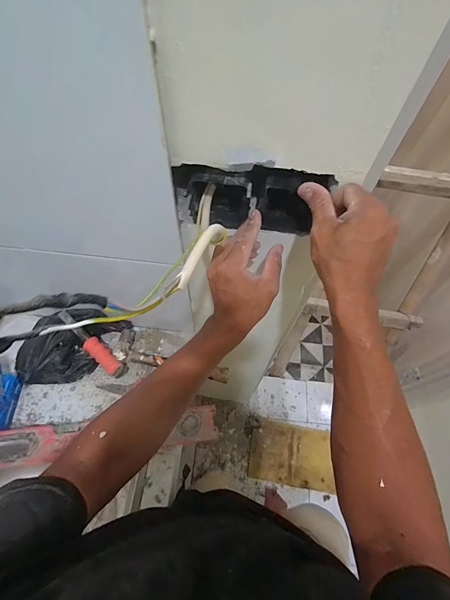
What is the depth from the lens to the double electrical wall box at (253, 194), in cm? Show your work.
Edges: (190, 178), (330, 191)
Actual size parallel to the image plane: about 17.2 cm
Size in the image = sqrt((330 - 190)^2 + (191 - 178)^2) = 141 px
Focal length: about 300 px
Depth = focal length * actual size / size in the image = 300 * 17.2 / 141 = 36.6 cm
